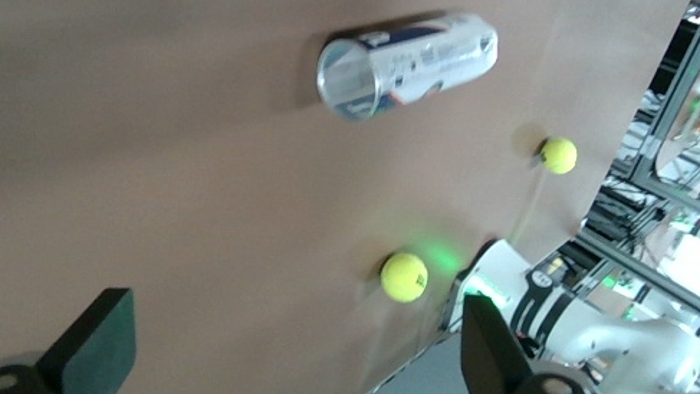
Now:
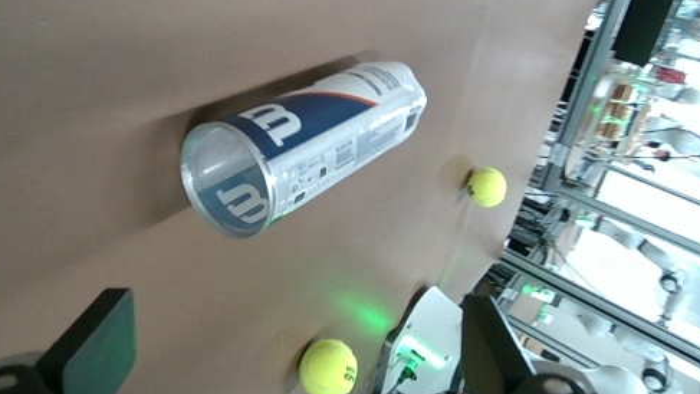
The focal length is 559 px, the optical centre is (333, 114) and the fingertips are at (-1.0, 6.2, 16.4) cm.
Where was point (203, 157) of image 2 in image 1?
[331, 61]
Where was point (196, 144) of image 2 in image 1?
[328, 52]
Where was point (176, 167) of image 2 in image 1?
[310, 69]
